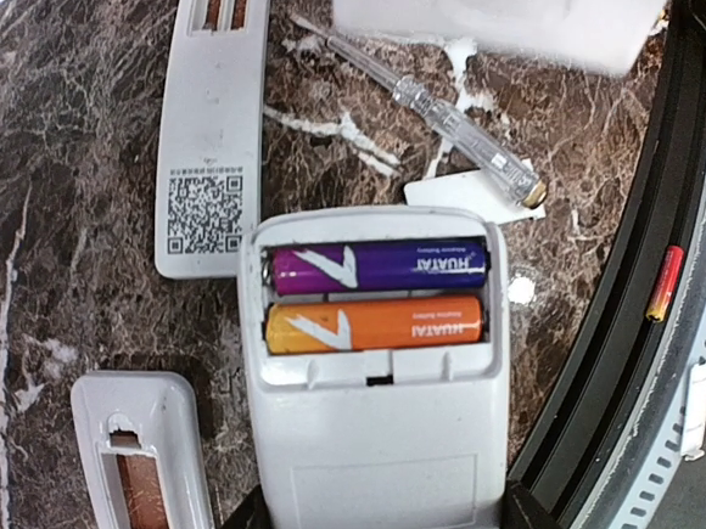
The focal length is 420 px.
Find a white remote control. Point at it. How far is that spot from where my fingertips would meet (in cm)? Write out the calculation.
Where the fingertips would meet: at (389, 504), depth ~ 9.2 cm
White remote control: at (379, 452), depth ~ 7.6 cm
Ahead = object depth - fingertip depth = 7.6 - 9.2 = -1.6 cm
Right of the fingertips ~ -0.2 cm
Down from the fingertips ~ -2.1 cm
Distance = sqrt(ahead**2 + right**2 + down**2) = sqrt((-1.6)**2 + (-0.2)**2 + (-2.1)**2) = 2.6 cm
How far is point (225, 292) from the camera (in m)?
0.147
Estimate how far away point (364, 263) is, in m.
0.080
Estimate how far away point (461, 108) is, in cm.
16.7
